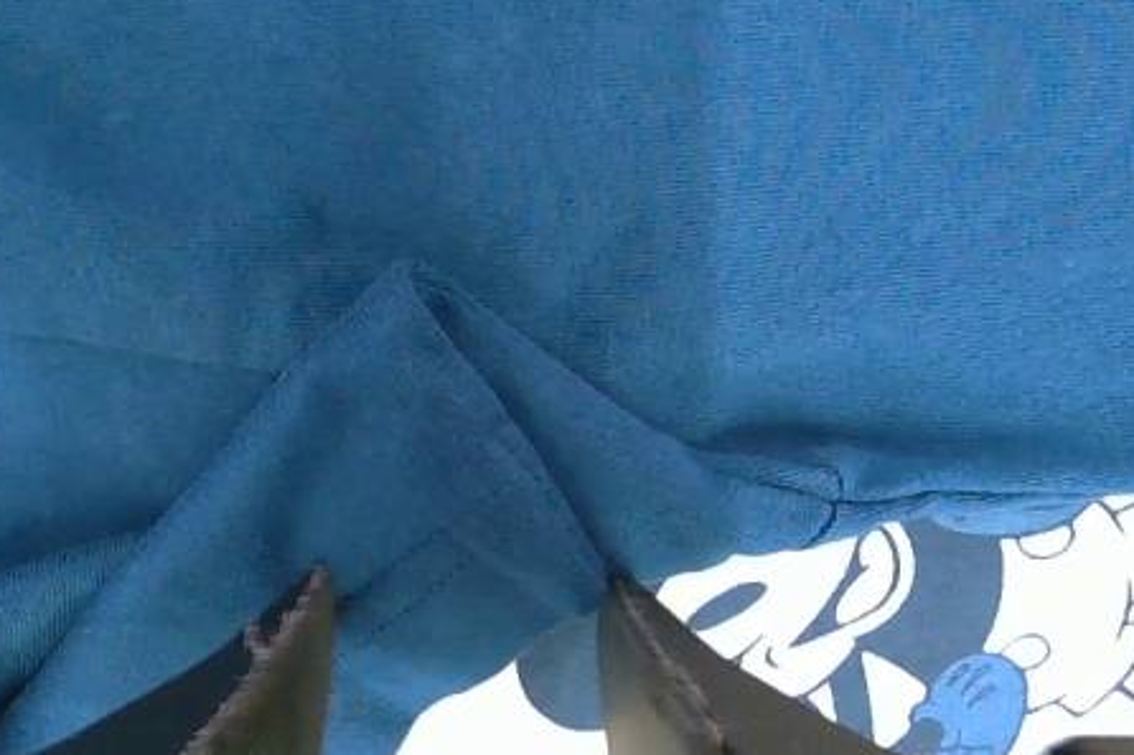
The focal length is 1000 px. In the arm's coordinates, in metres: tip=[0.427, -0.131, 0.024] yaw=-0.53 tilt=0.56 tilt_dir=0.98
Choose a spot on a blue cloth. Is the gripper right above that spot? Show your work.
Blue cloth: at (835, 197)
Spot straight below the gripper: (473, 594)
Error right in the picture: about 0.050 m
Error up in the picture: about 0.058 m
Picture right, in the arm's axes = (cos(yaw), sin(yaw)) = (cos(-0.53), sin(-0.53)) = (0.863, -0.506)
Picture up, in the arm's axes = (-sin(yaw), cos(yaw)) = (0.506, 0.863)
Move = error right * picture right + error up * picture up = 0.050 * (0.863, -0.506) + 0.058 * (0.506, 0.863) = (0.072, 0.025) m
Target = tip + move = (0.427, -0.131) + (0.072, 0.025) = (0.499, -0.106) m
Length of the move = sqrt(0.072^2 + 0.025^2) = 0.076 m
Lined up (within 0.02 m)? 0.076 >= 0.02, so no
